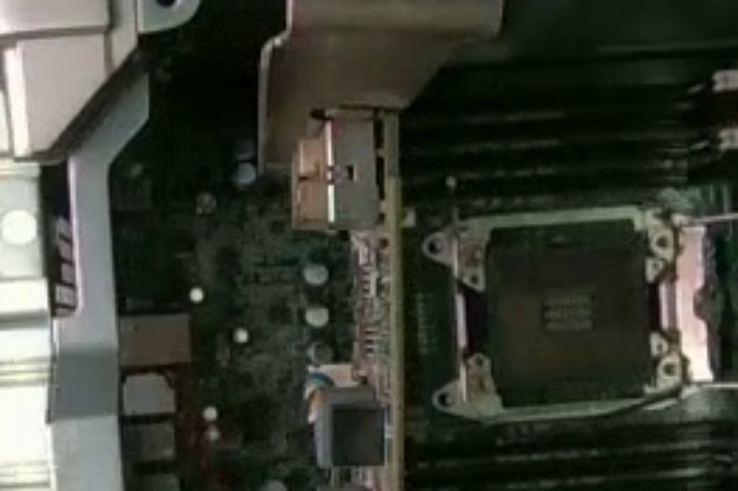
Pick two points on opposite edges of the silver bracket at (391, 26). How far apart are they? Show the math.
Actual span ≈ 2.5 cm
Opposite edges: (287, 23), (497, 30)
Span in pixels = sqrt((497 - 287)^2 + (30 - 23)^2) = 210 px
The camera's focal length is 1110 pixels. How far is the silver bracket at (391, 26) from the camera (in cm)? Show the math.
Distance from the camera = focal length * actual span / span in pixels = 1110 * 2.5 / 210 = 13.2 cm
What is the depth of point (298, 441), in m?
0.409
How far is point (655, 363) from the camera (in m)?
0.408
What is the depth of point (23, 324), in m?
0.425
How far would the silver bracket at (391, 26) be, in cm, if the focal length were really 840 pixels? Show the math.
Distance from the camera = focal length * actual span / span in pixels = 840 * 2.5 / 210 = 10.0 cm
